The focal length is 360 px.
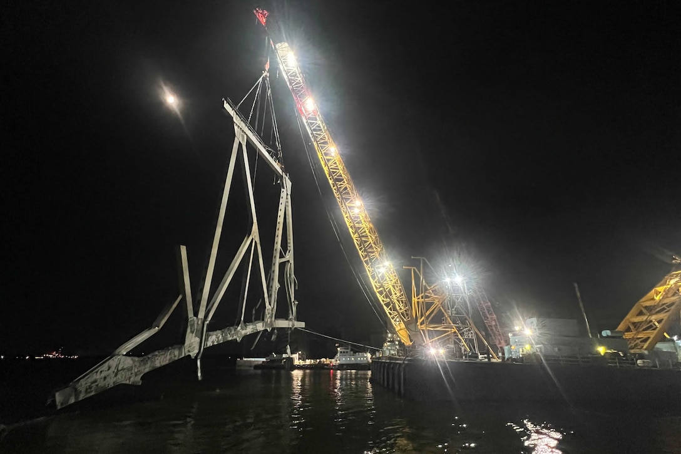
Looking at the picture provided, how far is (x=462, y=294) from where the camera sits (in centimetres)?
5175

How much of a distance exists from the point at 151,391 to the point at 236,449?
113ft

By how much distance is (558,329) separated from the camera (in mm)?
45188

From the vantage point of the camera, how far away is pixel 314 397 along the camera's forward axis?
33.7 m

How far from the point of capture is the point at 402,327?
51.2 m

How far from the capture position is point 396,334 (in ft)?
175

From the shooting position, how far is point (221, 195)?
2034 centimetres

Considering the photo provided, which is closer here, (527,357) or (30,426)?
(30,426)

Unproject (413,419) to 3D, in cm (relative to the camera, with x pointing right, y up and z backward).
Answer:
(432, -1140, -2153)

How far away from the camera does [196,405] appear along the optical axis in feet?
90.2

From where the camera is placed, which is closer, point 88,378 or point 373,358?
point 88,378

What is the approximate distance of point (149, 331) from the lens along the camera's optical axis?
683 inches

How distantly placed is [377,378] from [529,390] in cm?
2408

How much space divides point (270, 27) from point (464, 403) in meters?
45.4

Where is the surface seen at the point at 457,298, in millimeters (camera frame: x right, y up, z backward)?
(16960, -10312, -52469)

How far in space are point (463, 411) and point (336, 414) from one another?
8.52 metres

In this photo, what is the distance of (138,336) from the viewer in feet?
56.6

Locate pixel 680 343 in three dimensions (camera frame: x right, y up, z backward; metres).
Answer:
(36.33, -12.46, -38.84)

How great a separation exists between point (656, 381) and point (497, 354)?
4153 cm

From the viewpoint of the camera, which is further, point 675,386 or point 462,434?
point 675,386

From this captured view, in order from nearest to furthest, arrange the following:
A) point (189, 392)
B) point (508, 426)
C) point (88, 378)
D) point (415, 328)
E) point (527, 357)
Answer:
point (88, 378) < point (508, 426) < point (527, 357) < point (189, 392) < point (415, 328)

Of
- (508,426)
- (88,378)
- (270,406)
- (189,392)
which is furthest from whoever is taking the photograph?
(189,392)

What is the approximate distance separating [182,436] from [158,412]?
9.29m
